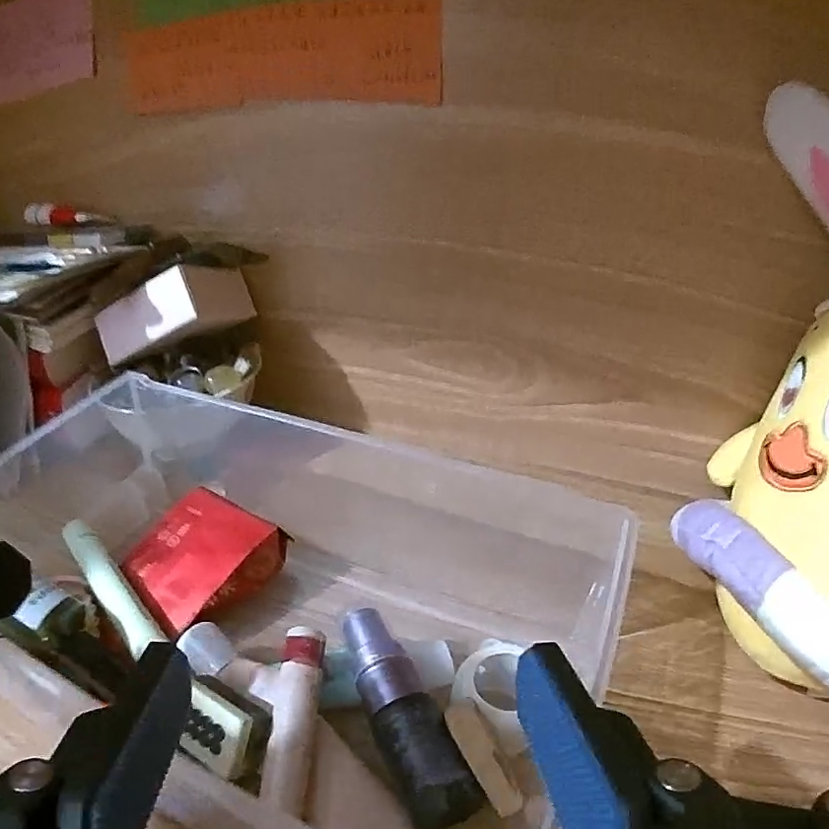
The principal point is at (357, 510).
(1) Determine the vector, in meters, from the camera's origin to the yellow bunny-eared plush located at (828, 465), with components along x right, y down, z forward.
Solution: (0.181, -0.014, 0.177)
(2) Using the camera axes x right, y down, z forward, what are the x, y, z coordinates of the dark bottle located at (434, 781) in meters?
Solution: (0.027, 0.086, 0.175)
